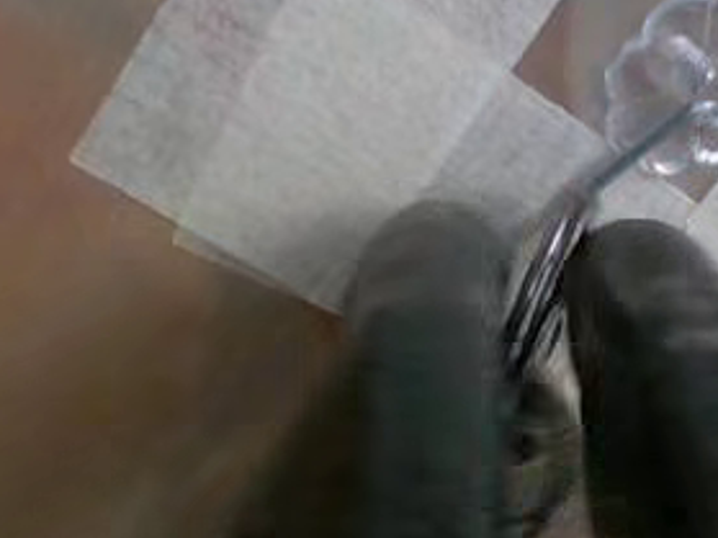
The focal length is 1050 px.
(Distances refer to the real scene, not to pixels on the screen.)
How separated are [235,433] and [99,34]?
0.05 m

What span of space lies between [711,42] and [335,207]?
1.87 inches

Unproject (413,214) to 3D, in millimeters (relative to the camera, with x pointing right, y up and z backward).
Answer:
(6, 6, -113)

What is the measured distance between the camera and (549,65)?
11.2 cm

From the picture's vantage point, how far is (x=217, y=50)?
0.327 ft

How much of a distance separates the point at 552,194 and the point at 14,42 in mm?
61

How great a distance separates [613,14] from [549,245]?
2.9 centimetres

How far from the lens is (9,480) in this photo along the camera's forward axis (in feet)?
0.39

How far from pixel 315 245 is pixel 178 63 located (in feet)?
0.09

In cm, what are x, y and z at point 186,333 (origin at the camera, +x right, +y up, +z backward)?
(-1.9, -0.7, -11.6)

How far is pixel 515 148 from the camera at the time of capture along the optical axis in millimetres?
116

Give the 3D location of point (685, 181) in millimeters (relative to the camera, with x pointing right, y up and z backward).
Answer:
(40, 11, -126)

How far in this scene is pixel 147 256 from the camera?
4.32 inches

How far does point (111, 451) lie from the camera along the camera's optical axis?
0.401 feet

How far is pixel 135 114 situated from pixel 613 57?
0.05 m

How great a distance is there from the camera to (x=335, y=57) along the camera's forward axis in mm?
104

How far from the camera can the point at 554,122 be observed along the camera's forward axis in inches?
4.56

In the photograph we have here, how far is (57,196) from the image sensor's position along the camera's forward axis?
0.339 feet
